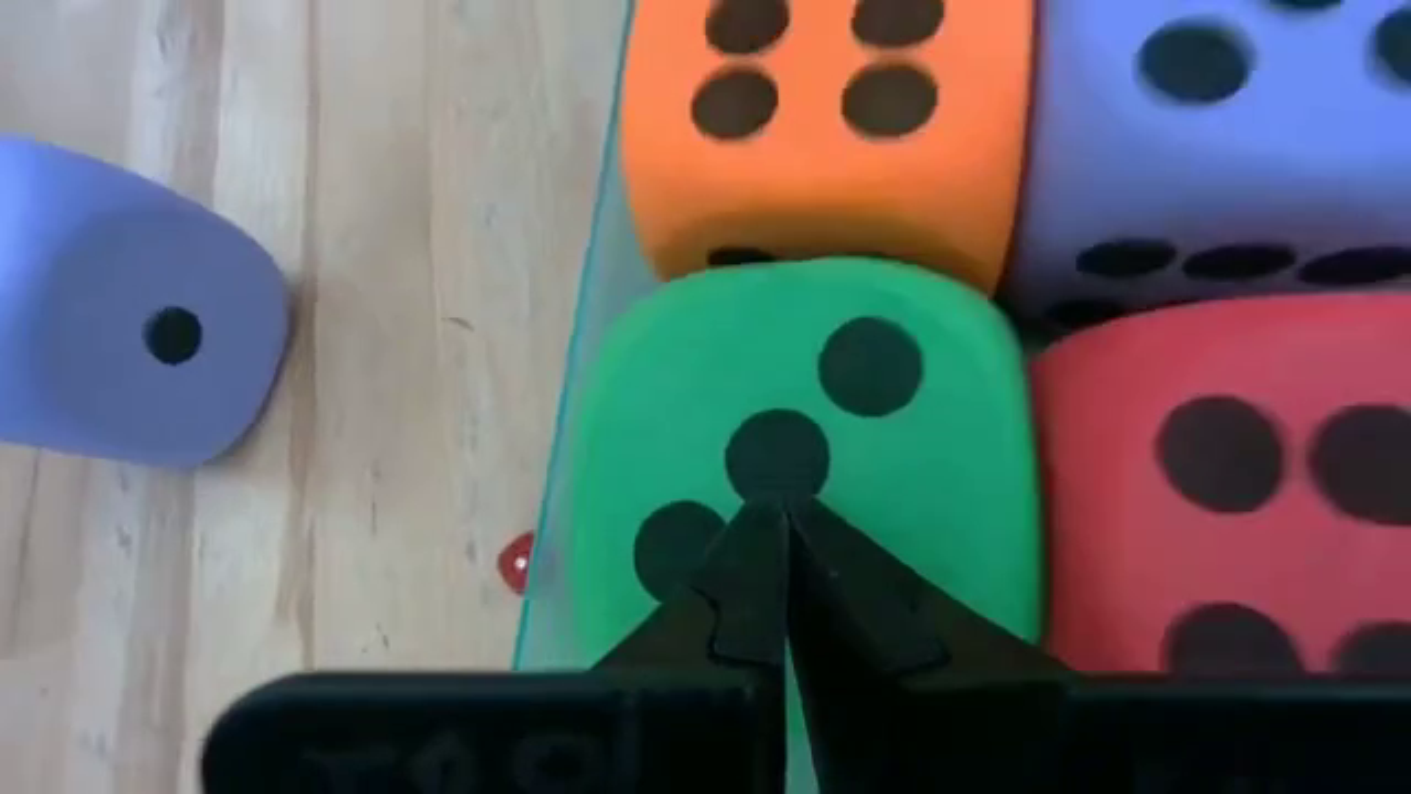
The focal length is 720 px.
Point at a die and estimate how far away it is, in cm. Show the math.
Location: (825, 113)
Endpoints: (619, 129), (1022, 146)
Apparent size = √((1022 - 619)² + (146 - 129)²) = 403 px
Real size ≈ 6.9 cm
Distance = focal length · real size / apparent size = 720 · 6.9 / 403 = 12.3 cm
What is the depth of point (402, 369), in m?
0.228
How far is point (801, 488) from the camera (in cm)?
11.3
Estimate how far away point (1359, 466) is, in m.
0.095
